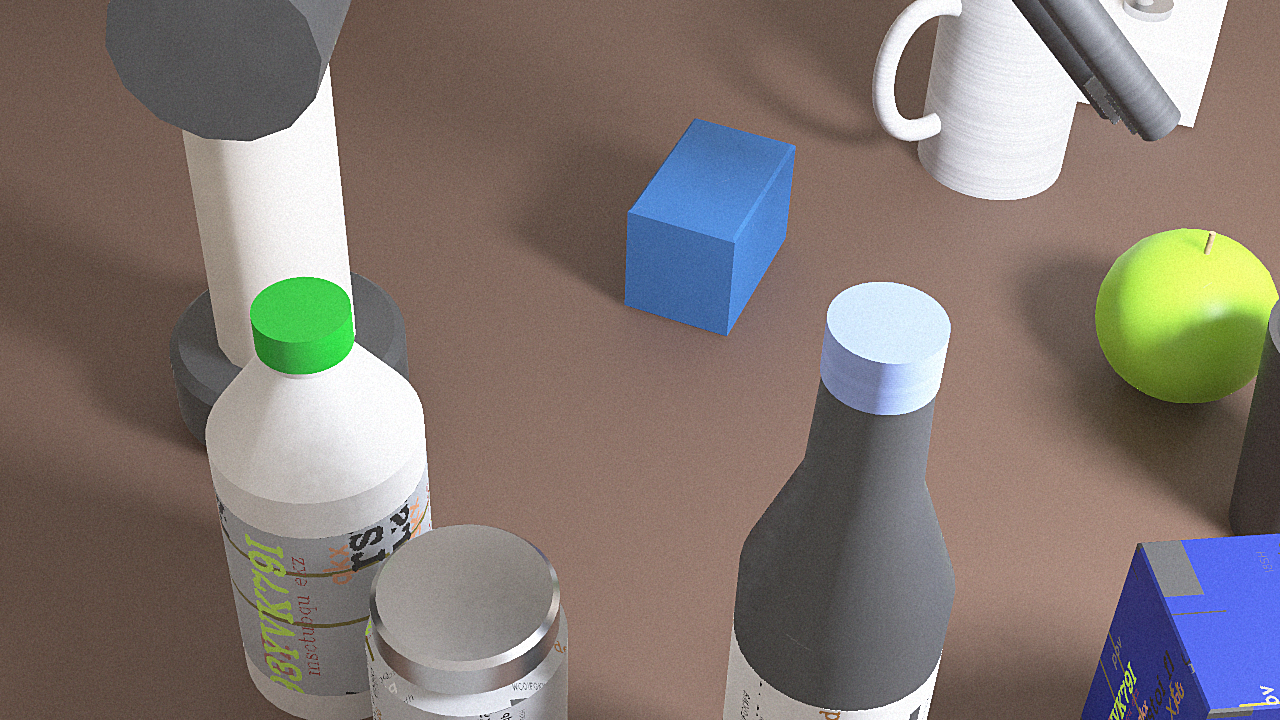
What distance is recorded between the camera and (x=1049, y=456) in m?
0.734

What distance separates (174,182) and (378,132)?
0.329ft

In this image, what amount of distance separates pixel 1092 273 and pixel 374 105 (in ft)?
1.165

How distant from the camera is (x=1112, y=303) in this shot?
0.736 m

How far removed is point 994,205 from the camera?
0.854 metres

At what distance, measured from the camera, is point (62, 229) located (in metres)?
0.820

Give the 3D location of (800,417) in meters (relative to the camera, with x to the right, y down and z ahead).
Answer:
(0.066, 0.024, 0.746)

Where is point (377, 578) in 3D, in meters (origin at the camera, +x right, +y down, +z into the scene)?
(-0.078, 0.065, 0.539)

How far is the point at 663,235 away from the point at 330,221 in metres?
0.151

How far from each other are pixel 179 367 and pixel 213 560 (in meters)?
0.080

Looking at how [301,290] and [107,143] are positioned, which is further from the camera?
[107,143]

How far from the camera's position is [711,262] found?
75.6 centimetres

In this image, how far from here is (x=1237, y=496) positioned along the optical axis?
69.7cm

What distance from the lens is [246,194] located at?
0.644 m

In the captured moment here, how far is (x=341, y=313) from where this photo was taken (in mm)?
544

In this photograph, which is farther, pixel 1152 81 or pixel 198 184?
pixel 198 184

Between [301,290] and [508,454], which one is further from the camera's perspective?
[508,454]
